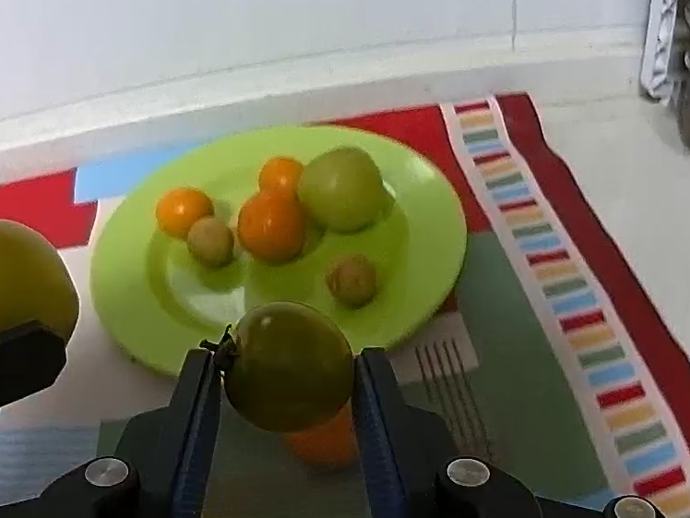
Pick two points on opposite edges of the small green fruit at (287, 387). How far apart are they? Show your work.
Physical size ≈ 2.7 cm
Endpoints: (280, 433), (302, 305)
Size in pixels = √((302 − 280)² + (433 − 305)²) = 130 px
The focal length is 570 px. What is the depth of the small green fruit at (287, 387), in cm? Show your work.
Distance = focal length × physical size ÷ size in pixels = 570 × 2.7 ÷ 130 = 11.8 cm
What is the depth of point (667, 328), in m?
0.248
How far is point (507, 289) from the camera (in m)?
0.291
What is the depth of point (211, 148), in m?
0.410
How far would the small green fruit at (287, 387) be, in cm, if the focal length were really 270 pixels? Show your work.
Distance = focal length × physical size ÷ size in pixels = 270 × 2.7 ÷ 130 = 5.6 cm
